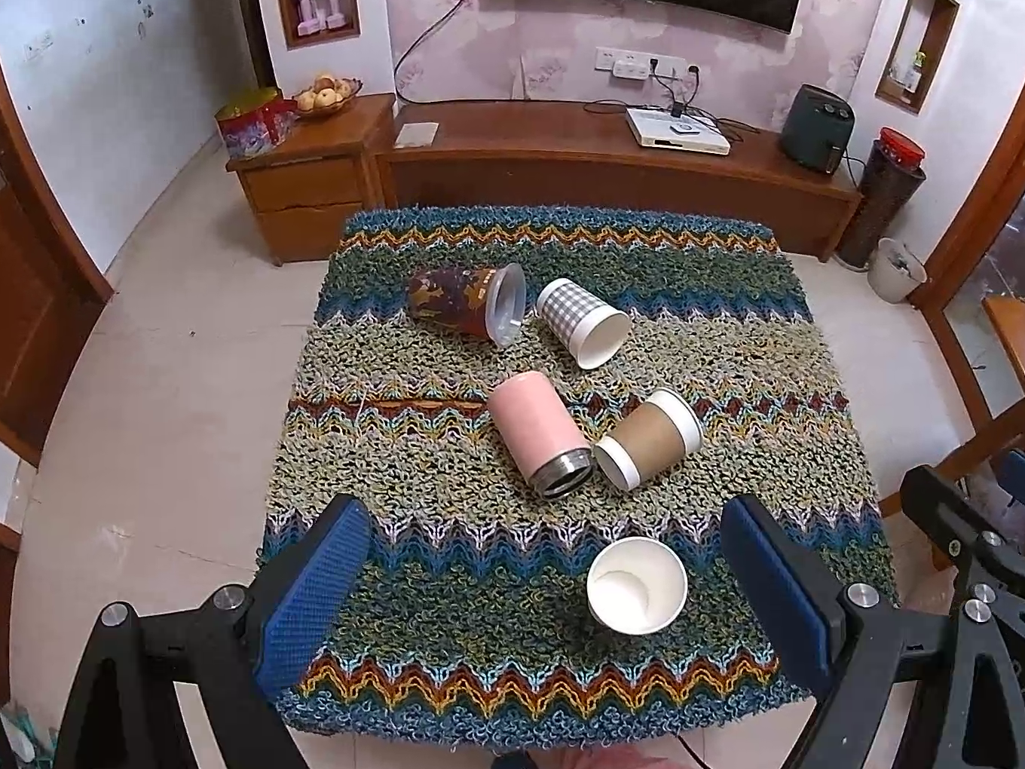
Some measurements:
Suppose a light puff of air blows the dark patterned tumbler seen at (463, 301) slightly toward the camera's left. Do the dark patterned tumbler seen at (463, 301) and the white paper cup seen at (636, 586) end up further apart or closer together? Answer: Further apart.
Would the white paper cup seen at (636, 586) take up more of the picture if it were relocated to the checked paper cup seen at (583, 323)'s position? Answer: No.
